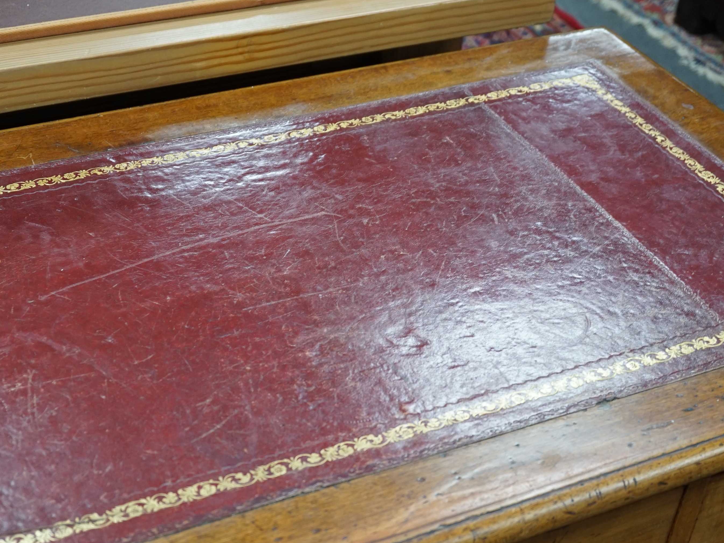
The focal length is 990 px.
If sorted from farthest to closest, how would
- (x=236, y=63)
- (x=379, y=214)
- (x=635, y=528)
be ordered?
1. (x=236, y=63)
2. (x=379, y=214)
3. (x=635, y=528)

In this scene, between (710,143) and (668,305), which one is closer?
(668,305)

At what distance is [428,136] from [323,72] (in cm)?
41

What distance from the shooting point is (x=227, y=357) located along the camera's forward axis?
39.5 inches

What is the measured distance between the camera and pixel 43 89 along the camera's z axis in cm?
141

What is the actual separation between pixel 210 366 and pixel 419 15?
817mm

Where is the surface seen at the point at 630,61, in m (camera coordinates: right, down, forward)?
(0.41, -0.32, 1.54)

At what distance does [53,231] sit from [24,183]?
0.37ft

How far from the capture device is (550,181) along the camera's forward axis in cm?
128

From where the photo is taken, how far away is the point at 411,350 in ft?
3.36

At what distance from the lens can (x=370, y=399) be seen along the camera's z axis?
38.1 inches

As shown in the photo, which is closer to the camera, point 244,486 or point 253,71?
point 244,486

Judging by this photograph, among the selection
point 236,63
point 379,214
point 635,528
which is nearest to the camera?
point 635,528

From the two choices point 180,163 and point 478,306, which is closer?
point 478,306

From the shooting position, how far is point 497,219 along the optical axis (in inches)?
47.8

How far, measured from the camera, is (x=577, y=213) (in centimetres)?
122

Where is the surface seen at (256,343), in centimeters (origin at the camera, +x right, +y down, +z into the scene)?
(-11, 8, 102)

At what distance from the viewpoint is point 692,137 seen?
54.1 inches

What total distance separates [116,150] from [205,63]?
0.26 meters

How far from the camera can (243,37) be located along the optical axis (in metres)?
1.49

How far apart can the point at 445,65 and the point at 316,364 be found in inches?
26.6

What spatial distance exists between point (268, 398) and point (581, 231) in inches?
18.0

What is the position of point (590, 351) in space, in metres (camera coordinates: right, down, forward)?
(0.24, 0.08, 1.04)
